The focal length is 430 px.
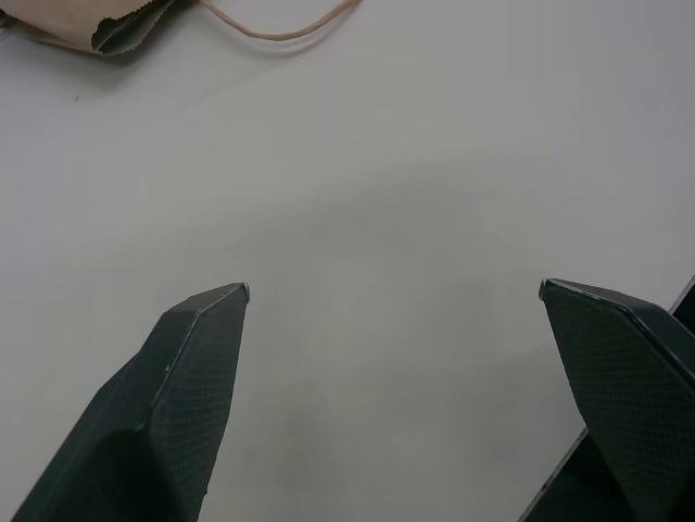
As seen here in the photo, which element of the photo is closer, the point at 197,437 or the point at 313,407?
the point at 197,437

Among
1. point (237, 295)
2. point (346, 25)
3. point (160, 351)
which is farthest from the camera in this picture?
point (346, 25)

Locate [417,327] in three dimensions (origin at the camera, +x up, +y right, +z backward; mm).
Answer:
(-17, 20, -119)

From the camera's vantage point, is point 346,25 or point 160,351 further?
point 346,25

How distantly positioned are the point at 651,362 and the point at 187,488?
0.072m

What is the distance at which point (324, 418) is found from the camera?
11.3cm

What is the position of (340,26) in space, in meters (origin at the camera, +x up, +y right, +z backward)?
(0.108, -0.003, -0.194)

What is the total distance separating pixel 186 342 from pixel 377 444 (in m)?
0.061

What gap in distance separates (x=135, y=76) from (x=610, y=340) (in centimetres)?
24.0

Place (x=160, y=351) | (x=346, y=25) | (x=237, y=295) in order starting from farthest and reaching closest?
(x=346, y=25) → (x=237, y=295) → (x=160, y=351)

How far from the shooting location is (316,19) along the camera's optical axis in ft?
0.648

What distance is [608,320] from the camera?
75 millimetres

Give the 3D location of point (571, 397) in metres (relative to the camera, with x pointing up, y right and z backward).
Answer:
(-0.029, 0.049, -0.093)

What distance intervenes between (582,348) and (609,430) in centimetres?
1.6

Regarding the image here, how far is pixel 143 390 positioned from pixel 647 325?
0.251 feet

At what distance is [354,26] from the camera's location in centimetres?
19.1

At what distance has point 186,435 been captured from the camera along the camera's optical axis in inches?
2.53

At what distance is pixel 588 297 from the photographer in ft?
0.269

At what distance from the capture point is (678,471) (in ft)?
0.207

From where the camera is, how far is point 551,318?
0.098 meters

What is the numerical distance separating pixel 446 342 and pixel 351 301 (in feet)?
0.102

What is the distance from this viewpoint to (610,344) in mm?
75
